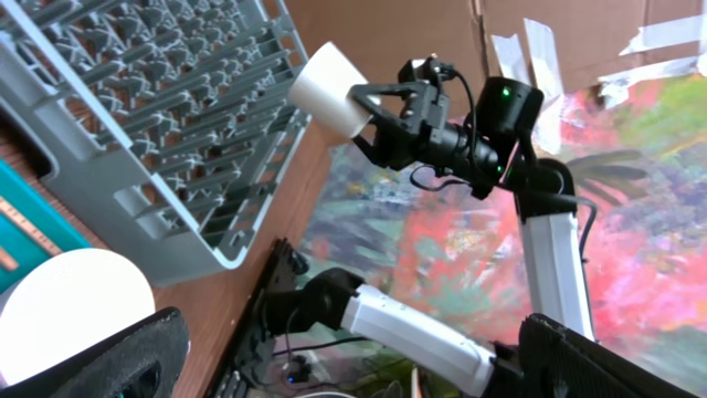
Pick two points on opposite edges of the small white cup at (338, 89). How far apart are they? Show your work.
Physical size ~ 6.6 cm
Opposite edges: (318, 120), (354, 67)
Size in pixels = sqrt((354 - 318)**2 + (120 - 67)**2) = 64 px
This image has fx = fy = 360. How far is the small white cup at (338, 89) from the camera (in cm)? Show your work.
Depth = focal length * physical size / size in pixels = 360 * 6.6 / 64 = 37.1 cm
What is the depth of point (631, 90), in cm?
77.7
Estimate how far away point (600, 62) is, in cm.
75.8
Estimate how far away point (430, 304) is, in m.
1.270
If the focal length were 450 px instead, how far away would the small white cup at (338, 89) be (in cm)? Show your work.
Depth = focal length * physical size / size in pixels = 450 * 6.6 / 64 = 46.4 cm
